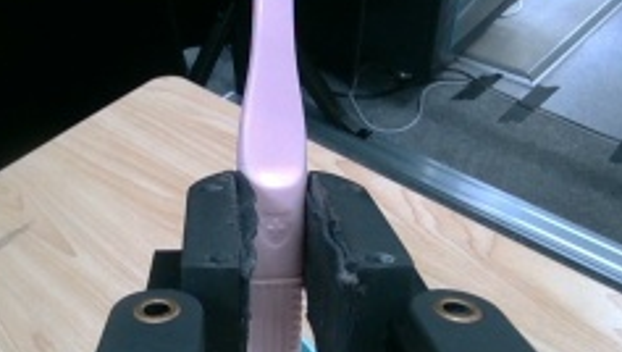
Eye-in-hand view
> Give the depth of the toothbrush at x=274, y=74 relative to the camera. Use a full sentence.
The photo places the toothbrush at x=274, y=74 at a depth of 9.1 cm.
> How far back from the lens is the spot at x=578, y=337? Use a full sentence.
From where the picture was taken, the spot at x=578, y=337 is about 33.6 cm away.
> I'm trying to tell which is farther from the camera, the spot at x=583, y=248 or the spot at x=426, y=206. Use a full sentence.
Of the spot at x=583, y=248 and the spot at x=426, y=206, the one farther from the camera is the spot at x=583, y=248.
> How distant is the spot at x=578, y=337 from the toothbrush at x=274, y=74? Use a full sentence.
In the real scene, the toothbrush at x=274, y=74 and the spot at x=578, y=337 are separated by 30.6 cm, point to point.
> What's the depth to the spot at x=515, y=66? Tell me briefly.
The camera depth at the spot at x=515, y=66 is 170.5 cm.
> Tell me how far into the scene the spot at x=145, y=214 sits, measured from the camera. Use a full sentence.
The distance from the camera to the spot at x=145, y=214 is 40.3 cm.
